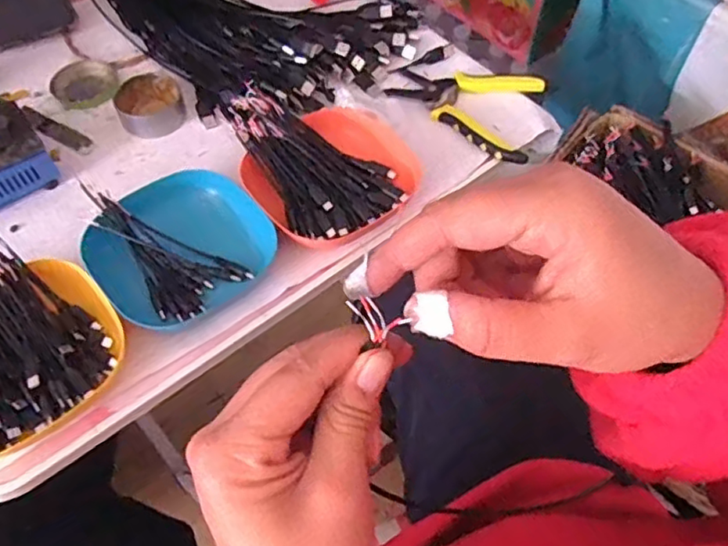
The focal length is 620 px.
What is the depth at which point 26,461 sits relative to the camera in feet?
1.397

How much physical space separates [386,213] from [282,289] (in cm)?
10.8

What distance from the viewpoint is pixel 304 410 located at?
8.86 inches

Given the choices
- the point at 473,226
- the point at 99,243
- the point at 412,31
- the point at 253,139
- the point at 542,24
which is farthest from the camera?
the point at 542,24

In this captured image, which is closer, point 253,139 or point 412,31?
point 253,139

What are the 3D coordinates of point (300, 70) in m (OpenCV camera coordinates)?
(-0.064, -0.204, 0.623)

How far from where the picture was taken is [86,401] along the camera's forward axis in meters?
0.435

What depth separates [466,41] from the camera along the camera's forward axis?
114.7cm

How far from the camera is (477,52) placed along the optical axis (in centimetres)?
113.3

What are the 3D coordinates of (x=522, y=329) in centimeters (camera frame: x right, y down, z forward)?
(5.5, 2.0, 21.5)

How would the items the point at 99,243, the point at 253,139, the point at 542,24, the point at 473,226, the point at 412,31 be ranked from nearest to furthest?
1. the point at 473,226
2. the point at 99,243
3. the point at 253,139
4. the point at 412,31
5. the point at 542,24

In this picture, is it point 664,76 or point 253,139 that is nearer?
point 253,139

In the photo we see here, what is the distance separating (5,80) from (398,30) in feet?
1.362

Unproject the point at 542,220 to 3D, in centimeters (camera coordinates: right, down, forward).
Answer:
(6.0, -1.8, 20.9)

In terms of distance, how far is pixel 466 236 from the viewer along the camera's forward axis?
0.216m

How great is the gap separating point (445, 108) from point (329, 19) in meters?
0.166

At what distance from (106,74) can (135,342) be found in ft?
1.105

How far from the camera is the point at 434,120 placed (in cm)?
60.4

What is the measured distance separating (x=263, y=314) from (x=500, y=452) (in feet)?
0.835

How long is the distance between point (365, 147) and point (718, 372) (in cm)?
38.7

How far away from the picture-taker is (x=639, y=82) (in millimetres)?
830

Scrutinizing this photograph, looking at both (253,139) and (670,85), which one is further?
(670,85)

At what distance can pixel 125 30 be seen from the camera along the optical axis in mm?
684
